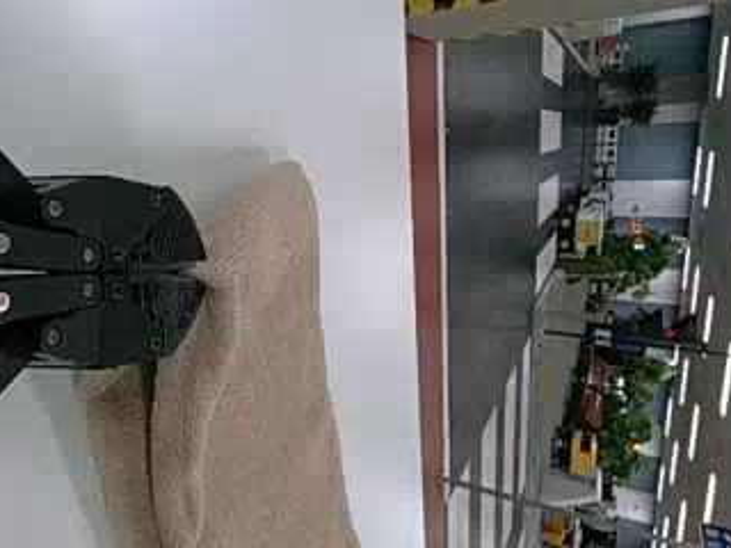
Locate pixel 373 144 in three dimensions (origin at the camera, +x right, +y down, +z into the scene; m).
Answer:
(0.008, -0.121, 0.464)

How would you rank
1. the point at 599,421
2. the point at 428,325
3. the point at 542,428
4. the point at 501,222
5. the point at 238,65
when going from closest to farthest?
the point at 238,65, the point at 428,325, the point at 501,222, the point at 542,428, the point at 599,421

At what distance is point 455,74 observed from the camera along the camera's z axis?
330.2 cm

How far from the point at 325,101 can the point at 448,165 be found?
3.066 metres

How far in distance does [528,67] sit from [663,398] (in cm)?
1053.7

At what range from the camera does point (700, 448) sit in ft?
28.925

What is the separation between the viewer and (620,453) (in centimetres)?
962.0

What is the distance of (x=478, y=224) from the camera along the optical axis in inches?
160.33

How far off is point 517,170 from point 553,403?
5090 millimetres

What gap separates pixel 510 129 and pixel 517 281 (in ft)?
5.649

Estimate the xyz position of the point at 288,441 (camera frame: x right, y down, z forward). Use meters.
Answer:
(-0.053, 0.117, 0.345)

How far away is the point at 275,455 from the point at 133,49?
10.20 inches

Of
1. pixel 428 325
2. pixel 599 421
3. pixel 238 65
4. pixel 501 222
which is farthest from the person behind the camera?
pixel 599 421

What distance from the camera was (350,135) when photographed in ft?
1.408

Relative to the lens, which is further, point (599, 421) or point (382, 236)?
point (599, 421)

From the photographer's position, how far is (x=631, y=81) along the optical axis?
42.499 feet

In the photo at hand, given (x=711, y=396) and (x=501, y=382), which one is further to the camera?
(x=711, y=396)

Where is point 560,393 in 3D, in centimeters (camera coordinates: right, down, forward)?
(370.6, 227.2, 931.6)

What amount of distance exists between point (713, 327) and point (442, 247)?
827.4 centimetres

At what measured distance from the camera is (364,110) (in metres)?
0.445

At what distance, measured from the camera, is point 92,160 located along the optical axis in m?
0.234

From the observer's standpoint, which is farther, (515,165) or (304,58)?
(515,165)

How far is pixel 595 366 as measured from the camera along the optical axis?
12775 mm
